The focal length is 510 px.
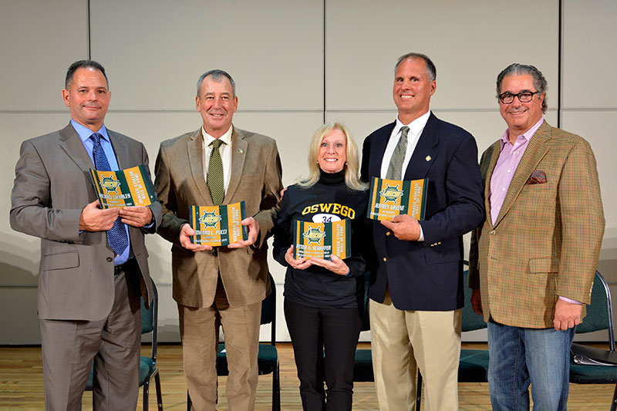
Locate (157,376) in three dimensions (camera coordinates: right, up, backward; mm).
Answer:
(-853, -969, -2879)

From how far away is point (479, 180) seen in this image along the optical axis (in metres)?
2.23

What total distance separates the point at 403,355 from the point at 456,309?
329 millimetres

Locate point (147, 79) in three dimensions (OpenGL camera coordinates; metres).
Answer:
(-1.43, 1.12, -4.52)

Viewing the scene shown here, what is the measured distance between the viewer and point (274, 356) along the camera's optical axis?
2.81 metres

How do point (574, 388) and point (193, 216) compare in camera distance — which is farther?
point (574, 388)

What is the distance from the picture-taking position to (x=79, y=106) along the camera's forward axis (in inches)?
88.8

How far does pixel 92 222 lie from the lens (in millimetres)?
2070

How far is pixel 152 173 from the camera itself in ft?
15.0

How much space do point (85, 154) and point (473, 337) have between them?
3.70 meters

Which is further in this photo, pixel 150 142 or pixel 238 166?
pixel 150 142

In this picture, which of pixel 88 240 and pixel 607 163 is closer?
pixel 88 240

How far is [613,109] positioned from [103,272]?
4473 mm

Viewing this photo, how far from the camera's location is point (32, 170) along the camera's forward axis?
2.16 metres

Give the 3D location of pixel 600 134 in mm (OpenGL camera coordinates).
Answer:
(2622, 637, -4570)

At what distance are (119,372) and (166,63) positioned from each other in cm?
298

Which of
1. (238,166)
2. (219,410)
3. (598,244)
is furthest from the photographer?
(219,410)

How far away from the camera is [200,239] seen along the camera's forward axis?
226 cm

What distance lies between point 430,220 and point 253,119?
9.01ft

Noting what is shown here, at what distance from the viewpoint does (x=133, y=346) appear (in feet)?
7.84

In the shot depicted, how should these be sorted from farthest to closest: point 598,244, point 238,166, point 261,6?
1. point 261,6
2. point 238,166
3. point 598,244

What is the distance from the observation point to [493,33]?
4504 millimetres

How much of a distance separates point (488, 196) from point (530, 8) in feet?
9.93
